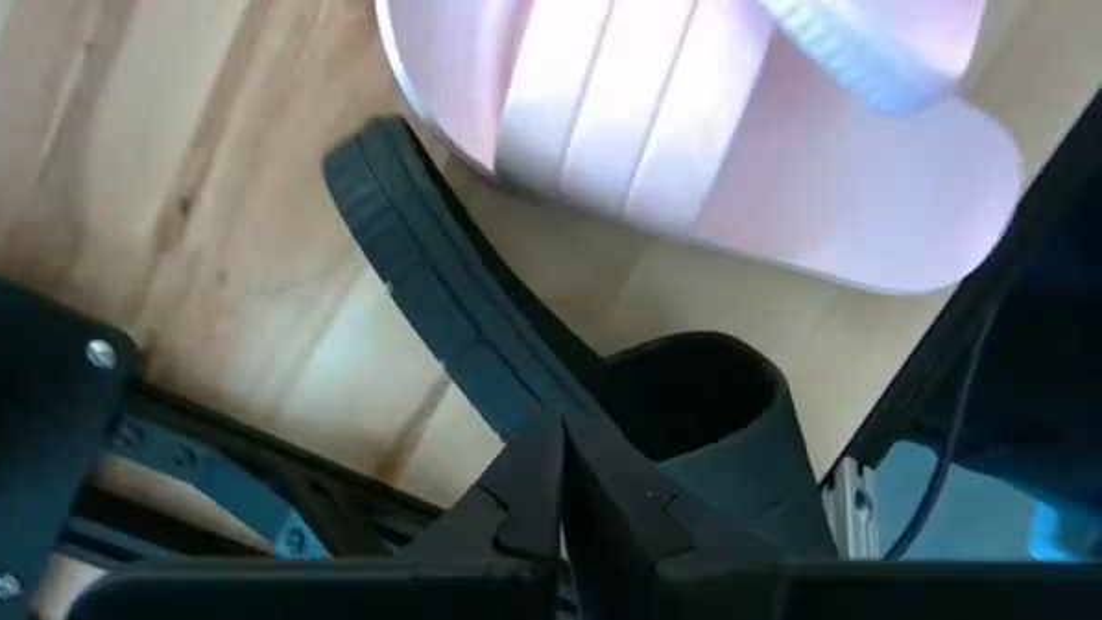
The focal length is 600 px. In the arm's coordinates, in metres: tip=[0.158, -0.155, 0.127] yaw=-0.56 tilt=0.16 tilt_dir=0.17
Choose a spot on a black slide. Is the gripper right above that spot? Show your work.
Black slide: pixel (475, 314)
Going straight down, the gripper lands at: (500, 297)
Offset right in the picture ≈ -0.014 m
Offset up in the picture ≈ 0.011 m (as if seen from straight overhead; perspective puts the point's pixel below the landing spot)
Picture right, in the arm's axes = (cos(yaw), sin(yaw)) = (cos(-0.56), sin(-0.56)) = (0.847, -0.531)
Picture up, in the arm's axes = (-sin(yaw), cos(yaw)) = (0.531, 0.847)
Move = offset right · picture right + offset up · picture up = -0.014 · (0.847, -0.531) + 0.011 · (0.531, 0.847) = (-0.006, 0.017) m
Goal = tip + move = (0.158, -0.155) + (-0.006, 0.017) = (0.152, -0.138) m
Distance to move = √((-0.006)² + 0.017²) = 0.018 m
Lined up (within 0.02 m)? 0.018 < 0.02, so yes
